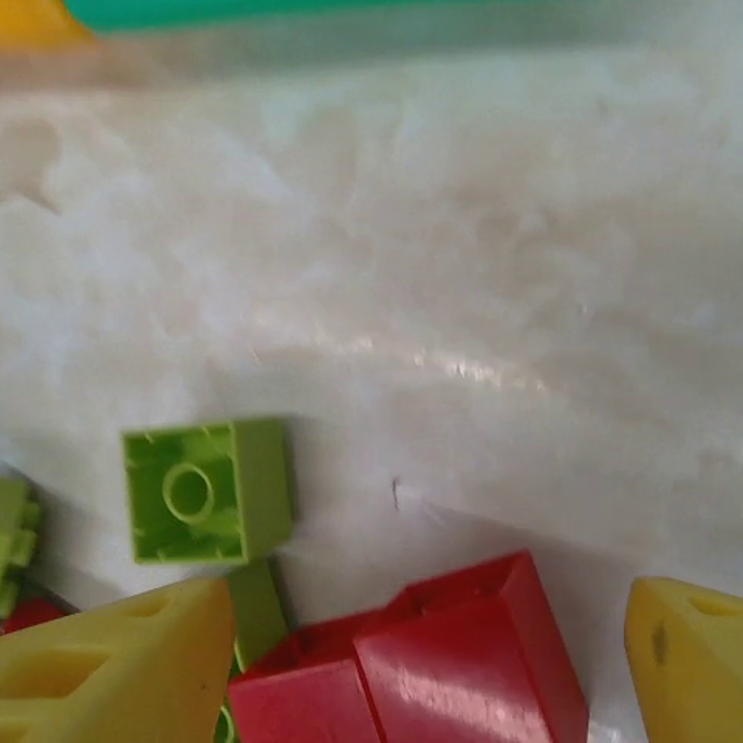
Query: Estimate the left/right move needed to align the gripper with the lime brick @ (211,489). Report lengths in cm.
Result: left 4.9 cm
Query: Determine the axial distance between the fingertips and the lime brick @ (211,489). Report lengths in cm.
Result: 4.4 cm
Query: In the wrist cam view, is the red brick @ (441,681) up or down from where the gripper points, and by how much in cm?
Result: down 2.5 cm
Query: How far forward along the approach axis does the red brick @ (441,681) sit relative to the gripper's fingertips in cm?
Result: 0.6 cm
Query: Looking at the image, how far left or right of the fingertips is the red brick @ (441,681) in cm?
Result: right 0.2 cm
